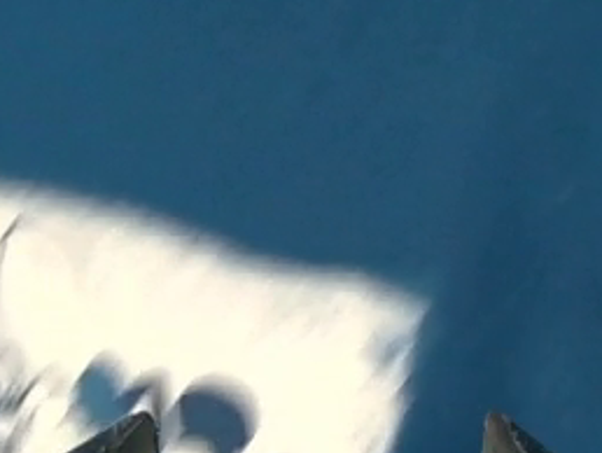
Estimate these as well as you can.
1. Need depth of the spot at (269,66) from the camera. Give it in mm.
Around 268 mm.
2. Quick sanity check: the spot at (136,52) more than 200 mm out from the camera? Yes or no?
yes
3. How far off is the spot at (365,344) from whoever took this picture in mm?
The depth is 267 mm.
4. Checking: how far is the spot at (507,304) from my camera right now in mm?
It's roughly 250 mm from the lens.
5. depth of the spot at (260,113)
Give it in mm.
Roughly 270 mm from the viewpoint.
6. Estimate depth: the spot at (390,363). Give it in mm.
Maybe 264 mm.
